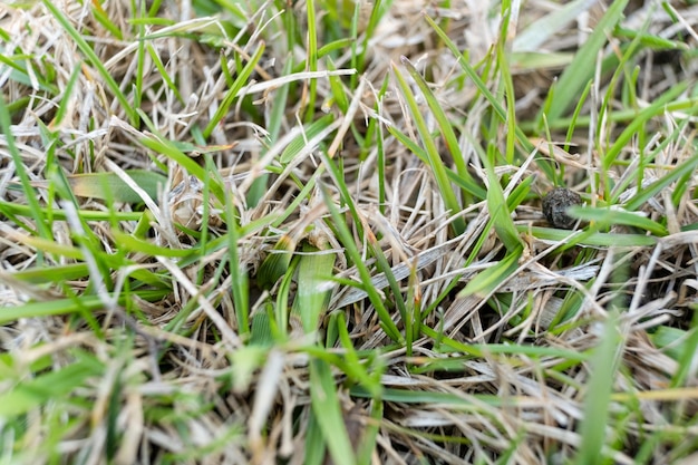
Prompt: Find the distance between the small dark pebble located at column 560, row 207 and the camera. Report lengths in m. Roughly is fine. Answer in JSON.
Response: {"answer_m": 0.22}

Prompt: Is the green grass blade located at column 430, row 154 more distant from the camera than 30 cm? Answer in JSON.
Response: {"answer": false}

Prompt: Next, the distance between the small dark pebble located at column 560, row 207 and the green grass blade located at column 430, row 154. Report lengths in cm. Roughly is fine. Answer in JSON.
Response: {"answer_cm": 3}

